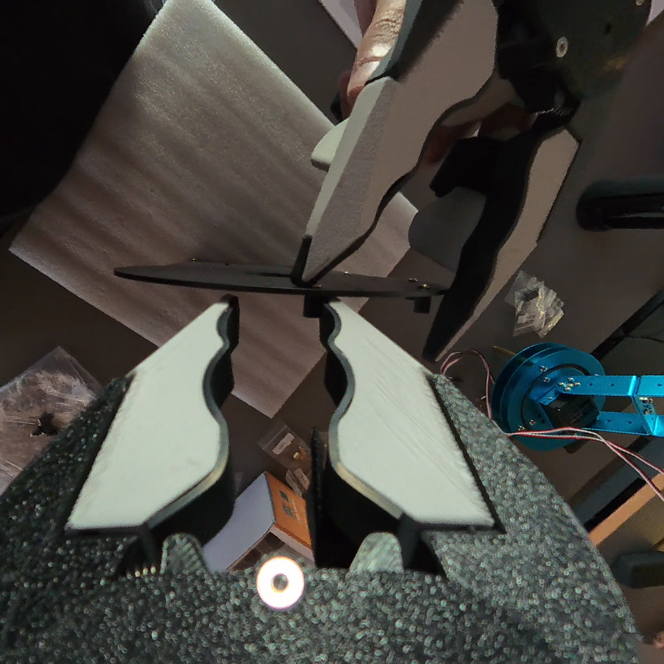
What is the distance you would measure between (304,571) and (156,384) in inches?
2.12

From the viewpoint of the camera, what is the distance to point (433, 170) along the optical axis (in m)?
0.42

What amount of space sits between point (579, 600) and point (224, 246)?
371 mm

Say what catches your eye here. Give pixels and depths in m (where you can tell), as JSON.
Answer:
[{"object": "plastic bag", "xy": [9, 414], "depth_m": 0.353}, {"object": "plate", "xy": [203, 278]}, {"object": "white foam sheet", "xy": [184, 156], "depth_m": 0.343}]

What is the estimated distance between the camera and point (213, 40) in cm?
32.8

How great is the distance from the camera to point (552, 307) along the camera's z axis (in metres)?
0.51

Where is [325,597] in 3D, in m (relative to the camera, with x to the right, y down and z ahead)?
(-0.001, 0.034, 0.050)

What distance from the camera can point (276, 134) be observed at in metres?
0.36

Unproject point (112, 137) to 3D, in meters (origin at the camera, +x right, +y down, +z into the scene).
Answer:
(-0.199, -0.174, 0.322)

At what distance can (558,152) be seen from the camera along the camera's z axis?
0.16 m

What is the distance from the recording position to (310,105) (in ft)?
1.21

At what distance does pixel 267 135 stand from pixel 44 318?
0.28 meters

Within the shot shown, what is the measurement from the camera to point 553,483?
23.75 inches

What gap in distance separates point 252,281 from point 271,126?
289 millimetres

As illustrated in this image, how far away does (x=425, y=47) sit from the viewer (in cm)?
11.6
